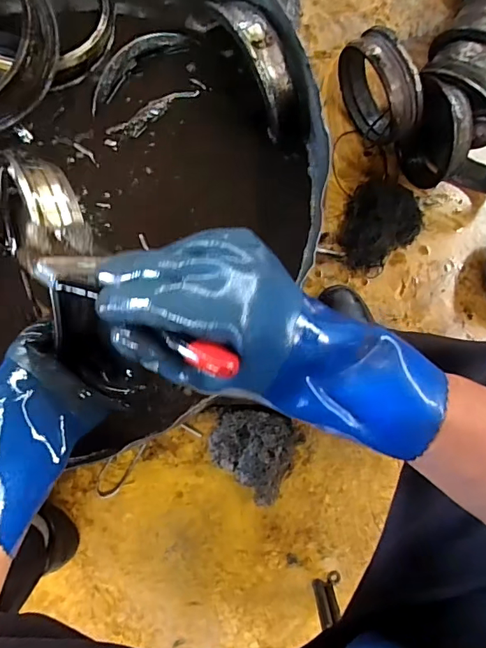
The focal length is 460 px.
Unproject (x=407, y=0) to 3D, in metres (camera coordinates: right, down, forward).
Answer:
(0.328, -0.647, 0.926)

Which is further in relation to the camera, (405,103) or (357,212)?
(357,212)

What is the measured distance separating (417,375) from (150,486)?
636 millimetres

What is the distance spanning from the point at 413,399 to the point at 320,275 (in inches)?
24.04

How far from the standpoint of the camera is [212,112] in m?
0.514

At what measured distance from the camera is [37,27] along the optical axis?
1.487 ft

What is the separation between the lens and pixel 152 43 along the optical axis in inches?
19.74

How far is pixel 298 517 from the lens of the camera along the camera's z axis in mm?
827

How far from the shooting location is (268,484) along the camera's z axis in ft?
2.519

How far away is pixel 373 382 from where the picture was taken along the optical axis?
28.8cm

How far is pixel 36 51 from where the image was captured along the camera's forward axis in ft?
1.484

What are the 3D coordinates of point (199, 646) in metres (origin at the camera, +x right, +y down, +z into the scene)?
(-0.074, 0.547, 0.786)

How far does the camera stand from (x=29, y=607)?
77.4 centimetres

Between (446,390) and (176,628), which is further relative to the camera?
(176,628)

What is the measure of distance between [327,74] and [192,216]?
604 millimetres

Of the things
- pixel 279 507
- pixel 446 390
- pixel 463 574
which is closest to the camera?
pixel 446 390

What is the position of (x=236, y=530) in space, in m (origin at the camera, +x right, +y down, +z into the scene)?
(-0.011, 0.364, 0.818)

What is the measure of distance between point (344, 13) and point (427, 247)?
0.488 metres

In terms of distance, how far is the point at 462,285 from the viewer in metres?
0.908

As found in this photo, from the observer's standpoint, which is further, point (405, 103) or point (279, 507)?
point (279, 507)

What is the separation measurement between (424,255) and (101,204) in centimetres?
65.6

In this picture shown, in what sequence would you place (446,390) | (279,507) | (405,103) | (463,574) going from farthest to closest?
1. (279,507)
2. (405,103)
3. (463,574)
4. (446,390)

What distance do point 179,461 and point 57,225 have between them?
1.852ft
